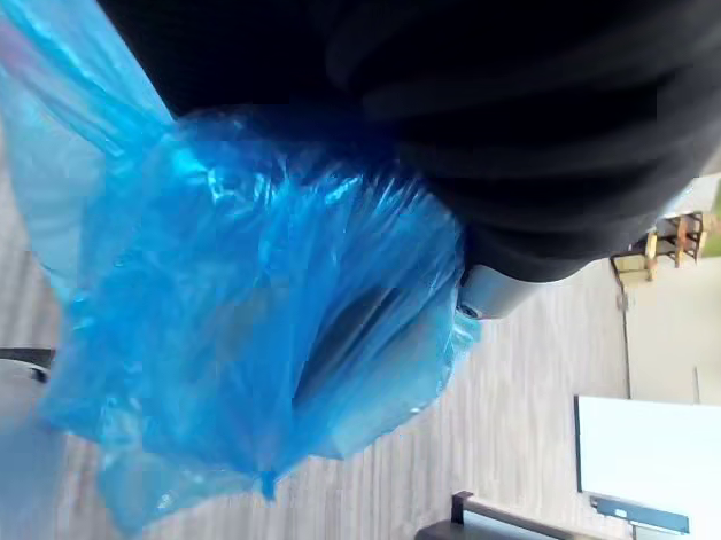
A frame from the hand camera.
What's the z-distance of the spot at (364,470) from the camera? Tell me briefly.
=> Maybe 96.3 cm.
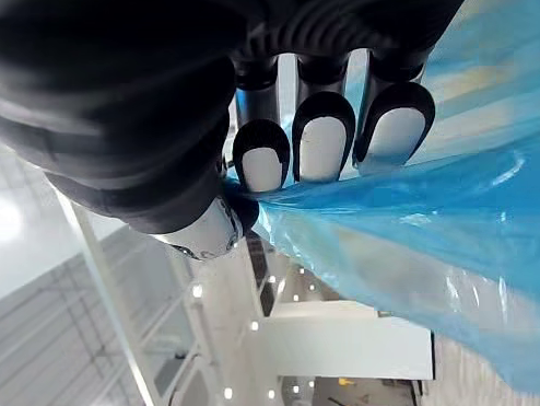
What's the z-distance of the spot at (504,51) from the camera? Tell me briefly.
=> Maybe 19.5 cm.
